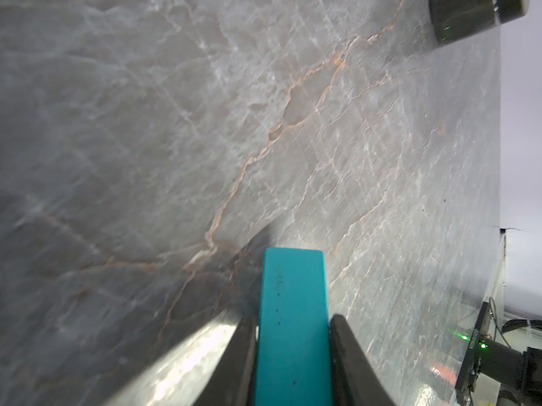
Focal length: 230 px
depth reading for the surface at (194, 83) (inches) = 4
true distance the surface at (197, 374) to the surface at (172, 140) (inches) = 4
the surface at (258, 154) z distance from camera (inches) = 4
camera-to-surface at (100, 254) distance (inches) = 3
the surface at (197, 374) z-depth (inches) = 4
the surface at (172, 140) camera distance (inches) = 3
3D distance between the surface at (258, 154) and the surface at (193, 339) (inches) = 3
